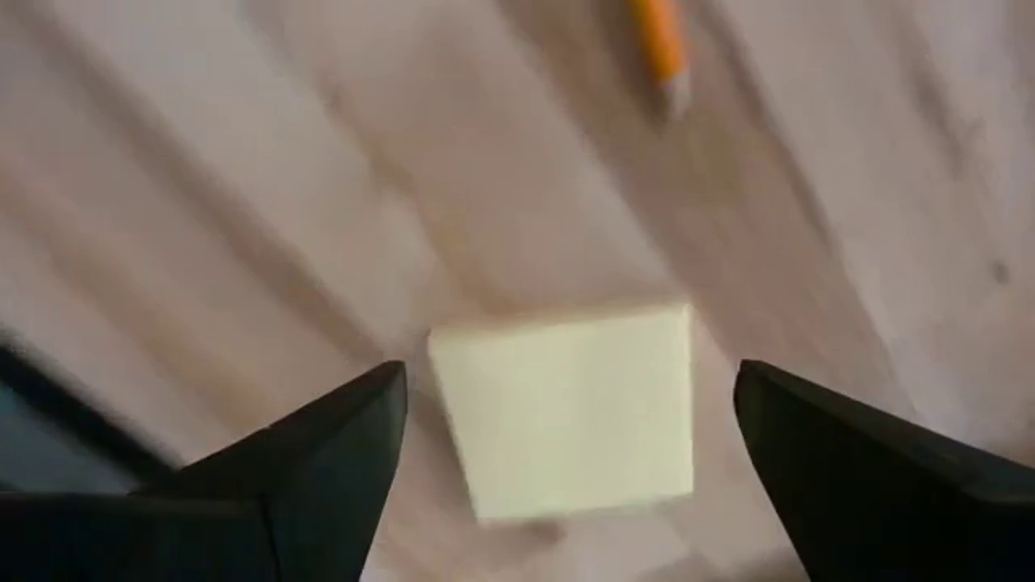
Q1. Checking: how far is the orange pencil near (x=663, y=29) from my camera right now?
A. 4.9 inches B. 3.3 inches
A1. A

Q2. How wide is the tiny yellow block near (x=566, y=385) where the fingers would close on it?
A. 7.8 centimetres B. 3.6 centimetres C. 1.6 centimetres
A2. A

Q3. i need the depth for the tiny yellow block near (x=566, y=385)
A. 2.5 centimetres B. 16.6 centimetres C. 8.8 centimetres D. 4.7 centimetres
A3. B

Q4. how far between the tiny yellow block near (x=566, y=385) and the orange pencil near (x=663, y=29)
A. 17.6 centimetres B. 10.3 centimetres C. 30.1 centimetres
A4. B

